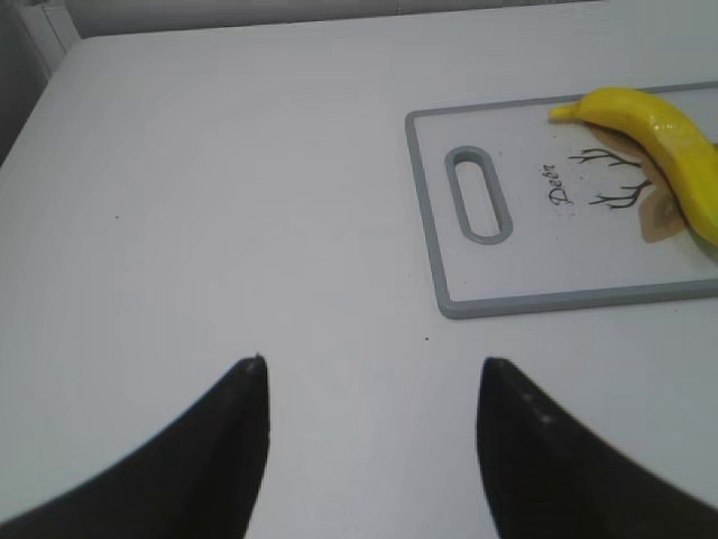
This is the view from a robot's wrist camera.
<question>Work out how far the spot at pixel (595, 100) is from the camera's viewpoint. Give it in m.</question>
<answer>approximately 0.485m</answer>
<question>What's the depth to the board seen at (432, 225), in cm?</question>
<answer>approximately 43.9cm</answer>
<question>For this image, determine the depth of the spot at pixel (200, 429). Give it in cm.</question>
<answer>approximately 8.6cm</answer>
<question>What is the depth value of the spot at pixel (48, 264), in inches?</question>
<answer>approximately 17.6in</answer>
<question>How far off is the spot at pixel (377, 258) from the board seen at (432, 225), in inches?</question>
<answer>approximately 2.1in</answer>
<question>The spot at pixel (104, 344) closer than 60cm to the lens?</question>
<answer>yep</answer>
